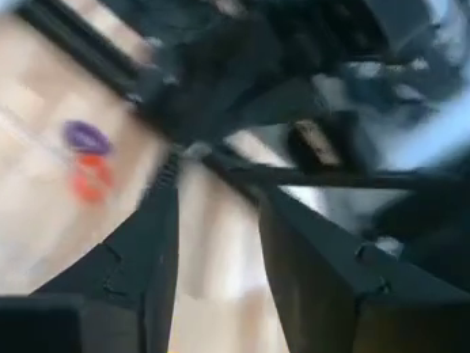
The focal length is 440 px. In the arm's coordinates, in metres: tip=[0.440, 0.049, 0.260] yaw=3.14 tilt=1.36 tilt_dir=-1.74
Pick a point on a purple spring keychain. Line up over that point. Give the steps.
Purple spring keychain: at (87, 140)
Where the gripper would land: below the picture
Gap right in the picture ≈ 0.034 m
Gap up in the picture ≈ 0.330 m
Picture right, in the arm's axes = (cos(yaw), sin(yaw)) = (cos(3.14), sin(3.14)) = (-1.000, 0.002)
Picture up, in the arm's axes = (-sin(yaw), cos(yaw)) = (-0.002, -1.000)
Move = gap right × picture right + gap up × picture up = 0.034 × (-1.000, 0.002) + 0.330 × (-0.002, -1.000) = (-0.035, -0.330) m
New position = tip + move = (0.440, 0.049) + (-0.035, -0.330) = (0.405, -0.281) m
Distance to move = √((-0.035)² + (-0.330)²) = 0.332 m
Lined up before moving (within 0.02 m)? 0.332 ≥ 0.02, so no
